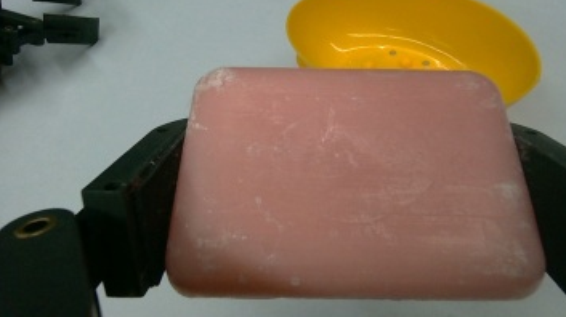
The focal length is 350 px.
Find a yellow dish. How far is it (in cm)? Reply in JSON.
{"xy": [367, 24], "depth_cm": 20.8}
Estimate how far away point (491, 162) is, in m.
0.074
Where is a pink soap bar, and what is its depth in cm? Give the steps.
Pixel: (353, 199)
Edge pixels: (179, 182), (525, 185)
Span in the image = sqrt((525 - 179)^2 + (185 - 182)^2) = 346 px
Actual span: about 7.4 cm
Distance = focal length * actual span / span in the image = 350 * 7.4 / 346 = 7.5 cm
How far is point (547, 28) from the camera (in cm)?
22.1
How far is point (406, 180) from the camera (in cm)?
7.3
